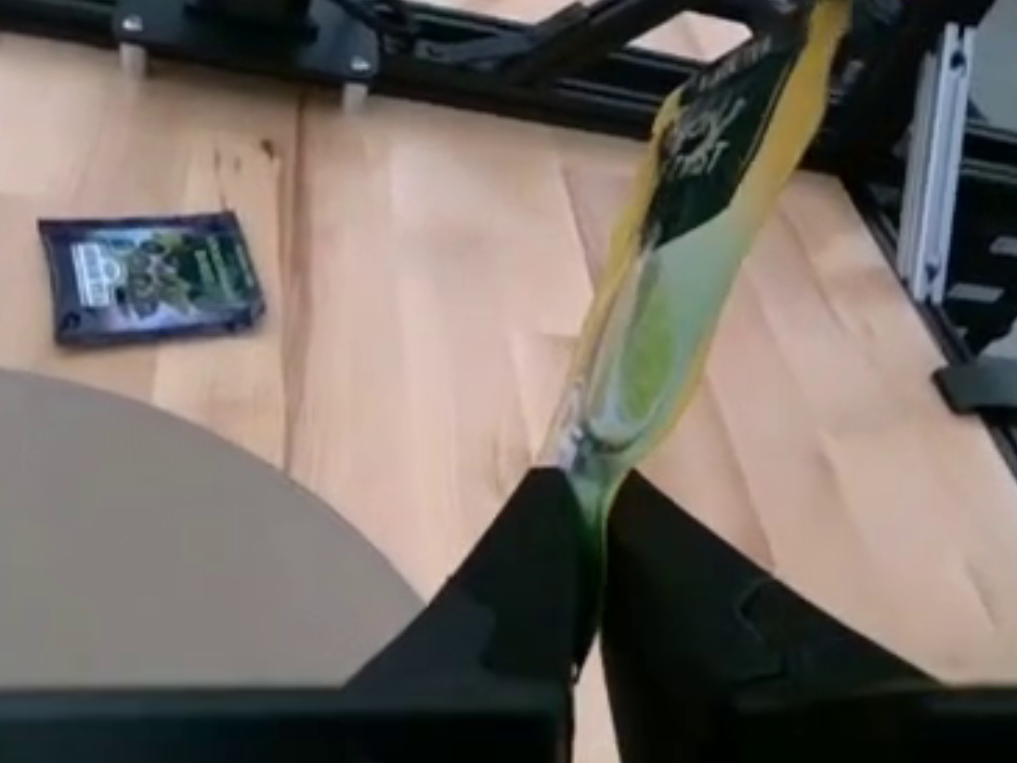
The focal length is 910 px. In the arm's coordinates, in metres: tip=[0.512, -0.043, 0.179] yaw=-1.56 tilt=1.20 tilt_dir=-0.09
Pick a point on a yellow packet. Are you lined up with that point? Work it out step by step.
Yellow packet: pixel (734, 129)
Spot straight below the gripper: (586, 515)
Gap right in the picture ≈ 0.006 m
Gap up in the picture ≈ 0.027 m
Picture right, in the arm's axes = (cos(yaw), sin(yaw)) = (cos(-1.56), sin(-1.56)) = (0.011, -1.000)
Picture up, in the arm's axes = (-sin(yaw), cos(yaw)) = (1.000, 0.011)
Move = gap right × picture right + gap up × picture up = 0.006 × (0.011, -1.000) + 0.027 × (1.000, 0.011) = (0.027, -0.006) m
Target = tip + move = (0.512, -0.043) + (0.027, -0.006) = (0.539, -0.049) m
Distance to move = √(0.027² + (-0.006)²) = 0.028 m
Lined up (within 0.02 m)? 0.028 ≥ 0.02, so no
